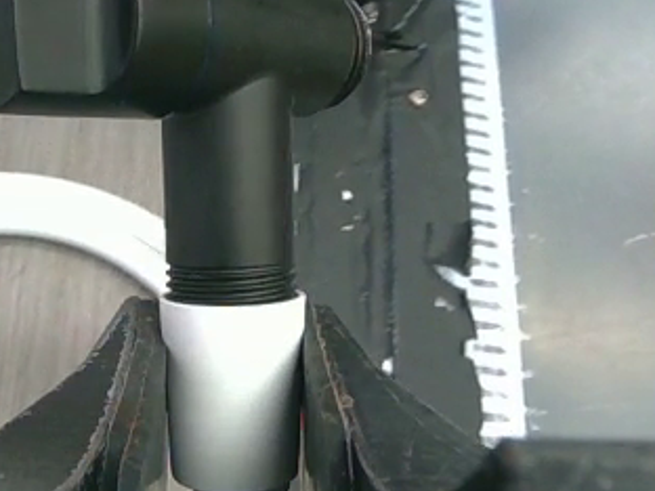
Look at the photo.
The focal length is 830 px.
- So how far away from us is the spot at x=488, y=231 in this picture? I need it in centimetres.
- 43.4 cm.
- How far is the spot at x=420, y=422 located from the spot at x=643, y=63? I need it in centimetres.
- 48.3 cm.
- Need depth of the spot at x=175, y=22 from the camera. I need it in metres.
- 0.101 m.
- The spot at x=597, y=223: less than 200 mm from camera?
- No.
